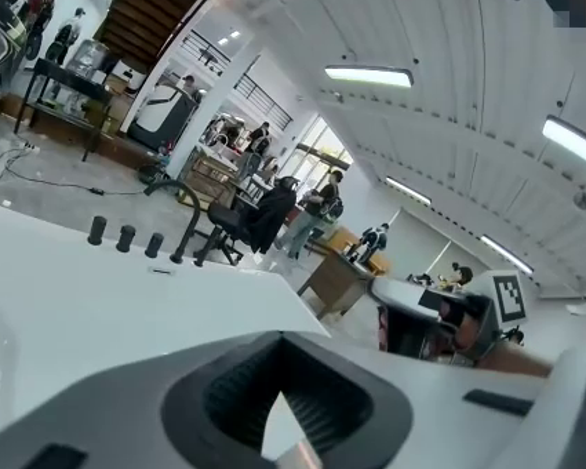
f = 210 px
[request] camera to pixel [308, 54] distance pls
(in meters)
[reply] approx. 2.478 m
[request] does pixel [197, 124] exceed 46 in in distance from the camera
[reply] yes
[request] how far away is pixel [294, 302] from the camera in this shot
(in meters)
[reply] approx. 1.054 m
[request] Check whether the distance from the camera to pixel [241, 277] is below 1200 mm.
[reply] yes
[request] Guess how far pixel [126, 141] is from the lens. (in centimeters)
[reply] approx. 212.2 cm
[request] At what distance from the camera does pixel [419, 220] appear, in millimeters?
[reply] approx. 4354 mm
